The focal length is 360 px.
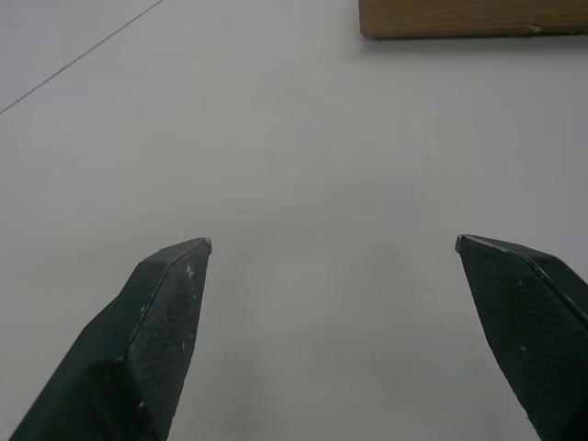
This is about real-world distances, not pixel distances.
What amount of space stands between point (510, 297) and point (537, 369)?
15 mm

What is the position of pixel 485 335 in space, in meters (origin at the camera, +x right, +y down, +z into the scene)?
(0.044, 0.026, 0.083)

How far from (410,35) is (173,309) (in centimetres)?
19.2

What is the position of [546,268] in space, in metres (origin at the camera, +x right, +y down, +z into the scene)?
(0.049, 0.009, 0.069)

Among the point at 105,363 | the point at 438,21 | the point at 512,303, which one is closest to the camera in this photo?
the point at 105,363

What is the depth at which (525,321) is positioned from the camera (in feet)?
0.238

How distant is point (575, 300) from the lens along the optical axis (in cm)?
6.2

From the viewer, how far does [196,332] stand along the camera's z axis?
0.088m

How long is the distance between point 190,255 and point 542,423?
0.079 metres

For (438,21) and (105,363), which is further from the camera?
(438,21)

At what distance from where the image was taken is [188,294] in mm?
82

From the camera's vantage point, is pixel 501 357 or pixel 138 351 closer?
pixel 138 351

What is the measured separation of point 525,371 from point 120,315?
7.8 cm

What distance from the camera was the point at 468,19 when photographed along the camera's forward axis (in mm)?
181

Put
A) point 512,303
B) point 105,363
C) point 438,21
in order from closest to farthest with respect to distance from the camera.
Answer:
point 105,363 → point 512,303 → point 438,21

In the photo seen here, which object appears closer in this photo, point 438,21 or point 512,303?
point 512,303

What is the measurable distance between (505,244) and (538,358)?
0.087ft

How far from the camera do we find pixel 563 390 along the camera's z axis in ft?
0.204

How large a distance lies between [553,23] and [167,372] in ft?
0.734

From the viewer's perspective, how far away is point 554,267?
0.228 feet

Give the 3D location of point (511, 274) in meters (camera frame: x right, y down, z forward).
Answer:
(0.046, 0.011, 0.076)

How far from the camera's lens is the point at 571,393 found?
61mm

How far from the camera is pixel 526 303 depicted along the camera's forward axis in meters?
0.072
